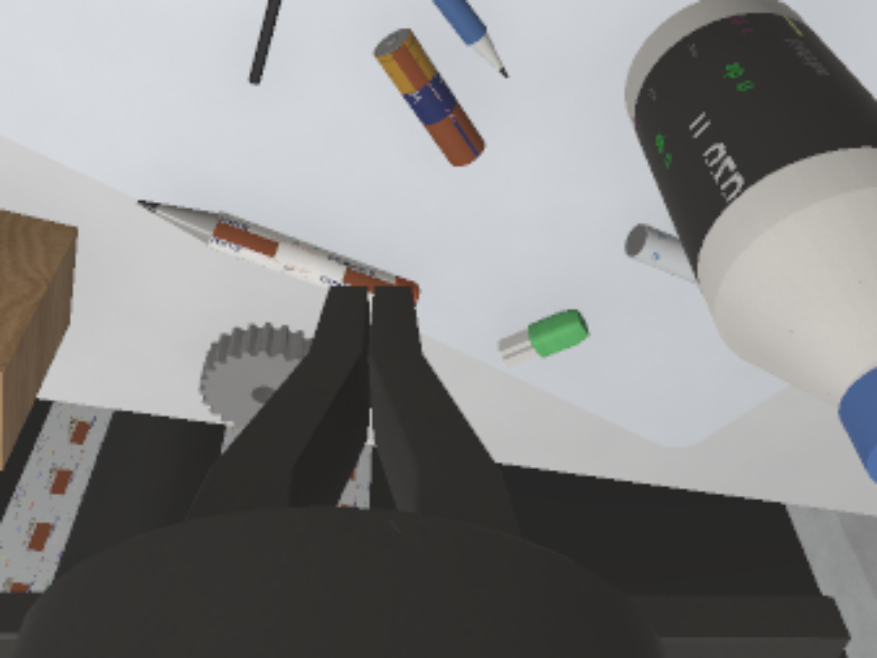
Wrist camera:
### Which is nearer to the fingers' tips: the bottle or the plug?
The bottle

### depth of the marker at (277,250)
Approximately 11.6 inches

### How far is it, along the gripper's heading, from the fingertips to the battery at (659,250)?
Approximately 4.7 inches

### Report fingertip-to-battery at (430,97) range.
Approximately 4.6 inches

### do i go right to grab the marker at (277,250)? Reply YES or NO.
NO

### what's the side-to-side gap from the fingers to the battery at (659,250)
Right by 3.9 inches

